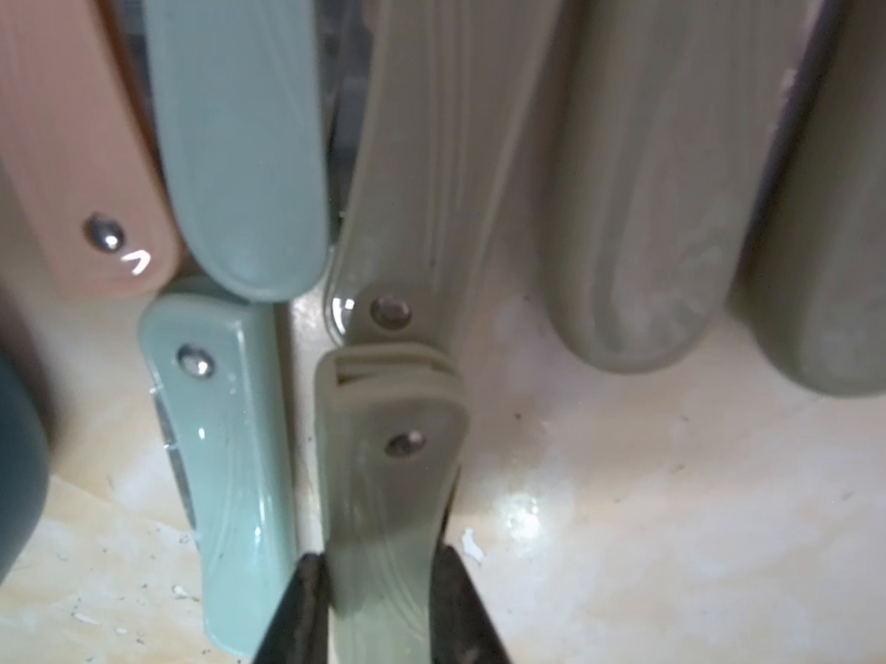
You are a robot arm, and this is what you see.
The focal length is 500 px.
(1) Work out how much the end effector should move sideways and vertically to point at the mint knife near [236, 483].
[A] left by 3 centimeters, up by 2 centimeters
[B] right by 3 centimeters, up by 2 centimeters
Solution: A
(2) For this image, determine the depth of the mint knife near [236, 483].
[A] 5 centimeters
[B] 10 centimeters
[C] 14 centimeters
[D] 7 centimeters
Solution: B
